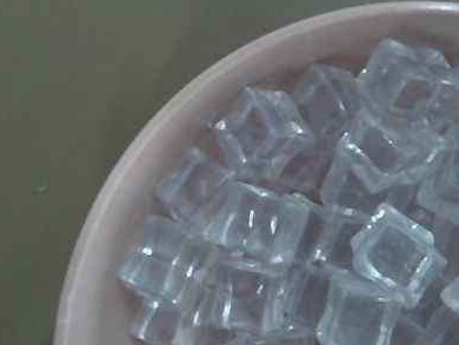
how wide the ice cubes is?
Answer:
2.7 cm
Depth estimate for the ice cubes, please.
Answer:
17.3 cm
